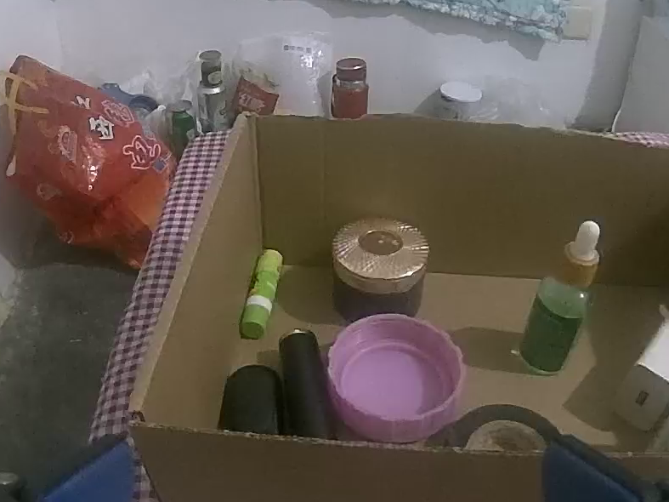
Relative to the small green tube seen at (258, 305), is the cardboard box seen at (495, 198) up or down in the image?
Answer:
up
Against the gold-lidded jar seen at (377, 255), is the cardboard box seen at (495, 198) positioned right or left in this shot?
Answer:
right
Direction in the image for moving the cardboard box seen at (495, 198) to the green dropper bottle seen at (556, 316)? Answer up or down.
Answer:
down
